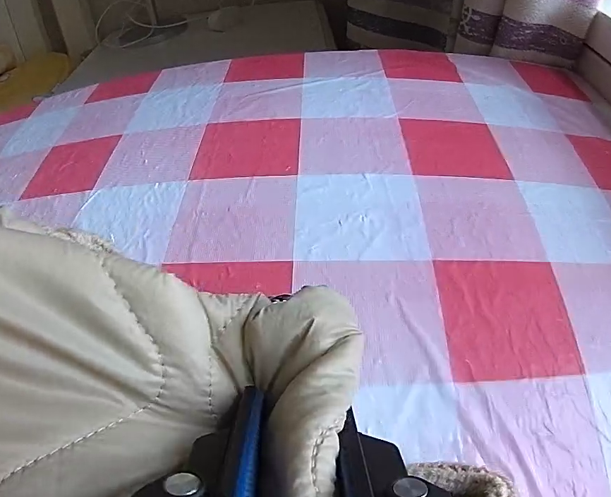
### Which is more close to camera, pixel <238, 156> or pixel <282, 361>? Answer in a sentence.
Pixel <282, 361> is the nearer one.

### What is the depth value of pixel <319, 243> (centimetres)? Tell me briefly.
Roughly 18.5 cm.

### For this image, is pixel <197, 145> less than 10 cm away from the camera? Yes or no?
No

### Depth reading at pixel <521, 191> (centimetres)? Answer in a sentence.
That's 20.2 cm.

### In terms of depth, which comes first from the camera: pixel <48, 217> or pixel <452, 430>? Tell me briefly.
Pixel <452, 430>, I think.

